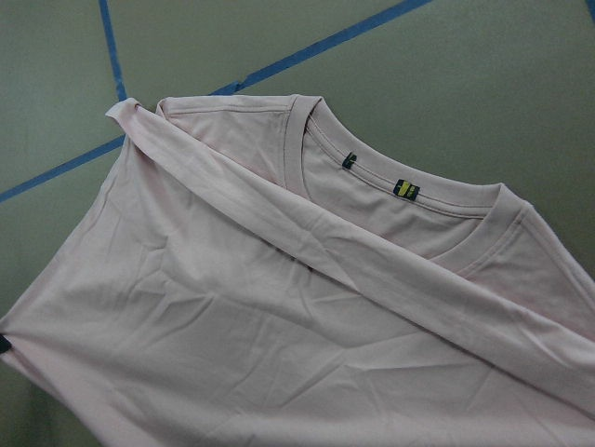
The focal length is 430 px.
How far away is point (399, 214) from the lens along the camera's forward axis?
32.1 centimetres

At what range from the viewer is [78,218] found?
44.2cm

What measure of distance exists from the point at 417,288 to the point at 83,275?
31.3cm

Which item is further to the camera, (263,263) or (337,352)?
(263,263)

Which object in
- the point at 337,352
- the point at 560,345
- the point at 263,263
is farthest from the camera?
the point at 263,263

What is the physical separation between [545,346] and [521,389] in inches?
1.35

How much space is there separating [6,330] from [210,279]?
0.750 ft

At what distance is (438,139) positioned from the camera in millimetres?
315

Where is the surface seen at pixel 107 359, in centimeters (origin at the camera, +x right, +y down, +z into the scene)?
(-17.6, 12.7, 39.5)

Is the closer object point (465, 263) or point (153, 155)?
point (465, 263)

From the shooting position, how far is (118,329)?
0.396 metres

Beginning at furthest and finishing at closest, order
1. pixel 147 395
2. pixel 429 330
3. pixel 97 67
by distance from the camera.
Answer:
pixel 97 67 > pixel 147 395 > pixel 429 330

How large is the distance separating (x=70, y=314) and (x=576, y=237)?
428mm

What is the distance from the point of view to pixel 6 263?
477 mm

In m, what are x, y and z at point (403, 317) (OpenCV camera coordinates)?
(0.076, 0.070, 0.315)

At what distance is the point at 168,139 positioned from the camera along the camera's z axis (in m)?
0.393

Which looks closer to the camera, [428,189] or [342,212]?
[428,189]

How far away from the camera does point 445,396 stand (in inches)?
11.78

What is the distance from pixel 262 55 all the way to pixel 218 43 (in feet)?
0.159

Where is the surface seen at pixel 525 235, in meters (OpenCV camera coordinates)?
(0.152, 0.009, 0.288)

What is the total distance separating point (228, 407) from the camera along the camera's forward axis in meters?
0.355

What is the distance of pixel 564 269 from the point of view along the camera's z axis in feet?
0.911

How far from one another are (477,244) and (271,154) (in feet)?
0.577
